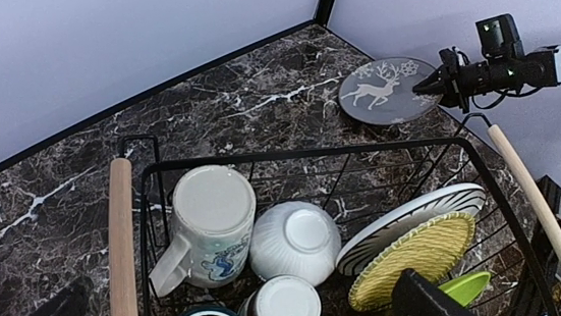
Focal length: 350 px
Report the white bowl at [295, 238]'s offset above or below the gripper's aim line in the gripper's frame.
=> down: 18.6cm
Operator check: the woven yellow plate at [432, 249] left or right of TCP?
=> right
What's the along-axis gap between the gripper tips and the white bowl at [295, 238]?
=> 21.5cm
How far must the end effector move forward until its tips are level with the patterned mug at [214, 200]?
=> 18.2cm
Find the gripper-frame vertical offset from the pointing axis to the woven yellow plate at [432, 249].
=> down: 21.0cm
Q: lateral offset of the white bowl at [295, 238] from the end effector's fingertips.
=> right: 5.9cm
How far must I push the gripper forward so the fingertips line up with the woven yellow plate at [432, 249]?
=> 19.9cm
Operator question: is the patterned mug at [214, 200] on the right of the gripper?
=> no
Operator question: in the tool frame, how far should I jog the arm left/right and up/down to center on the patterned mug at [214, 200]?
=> left: 2.5cm, down: 10.6cm
